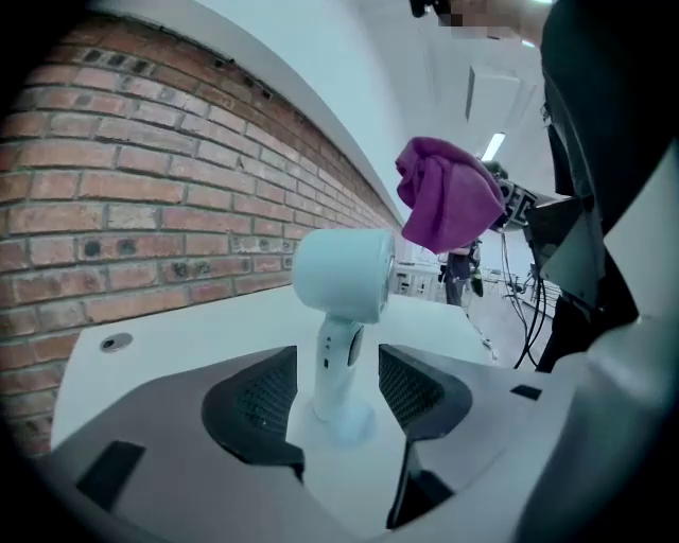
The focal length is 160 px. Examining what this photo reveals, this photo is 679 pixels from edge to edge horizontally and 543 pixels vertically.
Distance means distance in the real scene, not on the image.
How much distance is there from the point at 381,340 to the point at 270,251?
1.411ft

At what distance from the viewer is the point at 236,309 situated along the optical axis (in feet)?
1.140

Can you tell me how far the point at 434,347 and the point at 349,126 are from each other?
0.846 meters

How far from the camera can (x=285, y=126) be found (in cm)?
46.1

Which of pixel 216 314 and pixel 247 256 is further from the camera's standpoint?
pixel 247 256

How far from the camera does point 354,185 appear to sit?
100.8 cm

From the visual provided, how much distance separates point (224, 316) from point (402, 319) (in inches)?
16.56

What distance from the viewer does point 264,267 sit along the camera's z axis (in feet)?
1.645

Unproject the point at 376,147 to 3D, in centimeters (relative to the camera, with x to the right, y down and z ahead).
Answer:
(24.8, -77.5, 85.9)

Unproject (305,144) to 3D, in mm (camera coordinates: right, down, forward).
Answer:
(-132, -522, 562)

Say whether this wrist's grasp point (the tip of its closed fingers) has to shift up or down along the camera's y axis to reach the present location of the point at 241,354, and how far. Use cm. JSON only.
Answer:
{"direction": "down", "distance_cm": 7.5}

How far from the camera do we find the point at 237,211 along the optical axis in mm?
391

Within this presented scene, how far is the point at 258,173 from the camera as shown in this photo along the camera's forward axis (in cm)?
42.2

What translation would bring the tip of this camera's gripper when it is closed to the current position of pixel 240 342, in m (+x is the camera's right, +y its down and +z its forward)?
(-0.171, 0.068, 0.124)

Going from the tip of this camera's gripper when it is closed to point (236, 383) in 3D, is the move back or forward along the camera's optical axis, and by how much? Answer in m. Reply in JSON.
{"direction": "back", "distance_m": 0.063}

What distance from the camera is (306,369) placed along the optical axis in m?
0.201

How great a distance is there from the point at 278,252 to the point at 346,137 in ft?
1.991

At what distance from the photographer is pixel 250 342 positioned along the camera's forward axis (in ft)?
0.790

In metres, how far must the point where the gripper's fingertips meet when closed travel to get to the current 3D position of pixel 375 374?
0.134

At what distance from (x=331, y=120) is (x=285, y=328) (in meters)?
0.747

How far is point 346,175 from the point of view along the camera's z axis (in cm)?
89.4

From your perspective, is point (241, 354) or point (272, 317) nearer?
point (241, 354)

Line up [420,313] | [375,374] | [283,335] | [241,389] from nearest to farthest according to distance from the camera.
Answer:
[241,389] → [375,374] → [283,335] → [420,313]

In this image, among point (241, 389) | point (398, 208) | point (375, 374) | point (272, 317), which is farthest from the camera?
point (398, 208)

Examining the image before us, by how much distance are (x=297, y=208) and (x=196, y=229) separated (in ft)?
1.219

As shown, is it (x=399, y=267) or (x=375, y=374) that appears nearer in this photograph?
(x=375, y=374)

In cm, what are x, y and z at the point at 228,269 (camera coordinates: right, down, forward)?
(-29.7, 0.0, 39.3)
